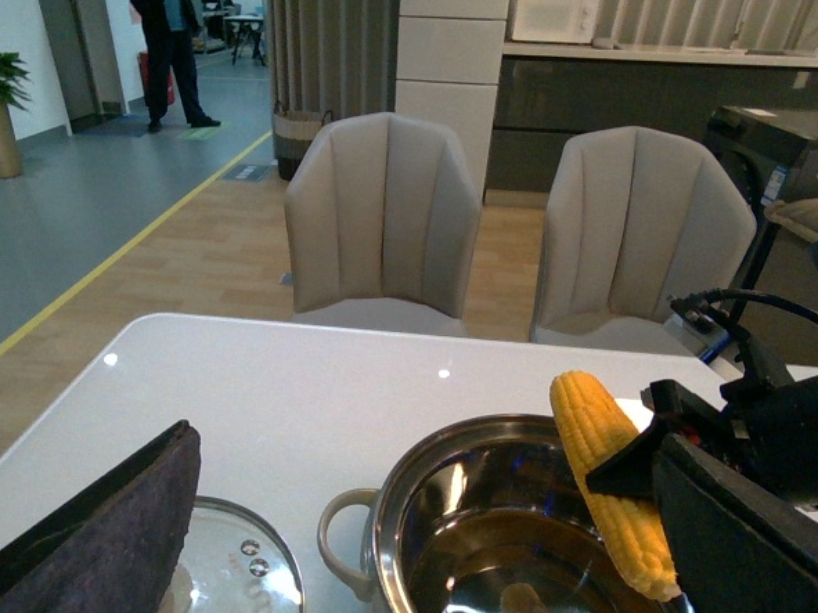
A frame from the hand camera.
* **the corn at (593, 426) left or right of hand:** Right
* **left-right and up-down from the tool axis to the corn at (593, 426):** 122mm right, 146mm down
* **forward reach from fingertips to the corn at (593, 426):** 178mm
